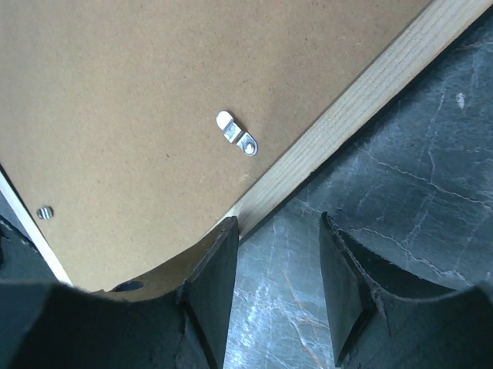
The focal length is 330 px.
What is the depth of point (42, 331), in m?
0.031
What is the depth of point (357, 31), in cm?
11.5
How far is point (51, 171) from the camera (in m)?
0.220
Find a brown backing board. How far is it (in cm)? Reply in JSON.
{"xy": [96, 84], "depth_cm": 18.1}
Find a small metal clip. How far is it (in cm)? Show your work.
Pixel: (236, 136)
Opposite edges: (217, 115), (255, 153)
Size in pixels = sqrt((255 - 217)**2 + (153 - 115)**2) = 54 px
True size ~ 2.5 cm
Distance from the camera = focal length * true size / size in pixels = 330 * 2.5 / 54 = 15.3 cm
